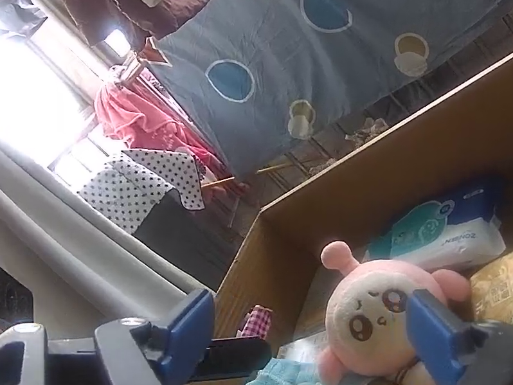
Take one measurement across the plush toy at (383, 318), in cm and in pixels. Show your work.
Actual size ~ 9.4 cm
Edges: (368, 375), (399, 260)
Apparent size = sqrt((399 - 368)**2 + (375 - 260)**2) = 119 px
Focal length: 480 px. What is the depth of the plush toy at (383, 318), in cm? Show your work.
Distance = focal length * actual size / apparent size = 480 * 9.4 / 119 = 37.9 cm
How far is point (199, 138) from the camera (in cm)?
248.6
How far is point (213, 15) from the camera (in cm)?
201.3
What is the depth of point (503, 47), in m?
1.751
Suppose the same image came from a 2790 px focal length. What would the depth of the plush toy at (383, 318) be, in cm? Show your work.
Distance = focal length * actual size / apparent size = 2790 * 9.4 / 119 = 220.4 cm
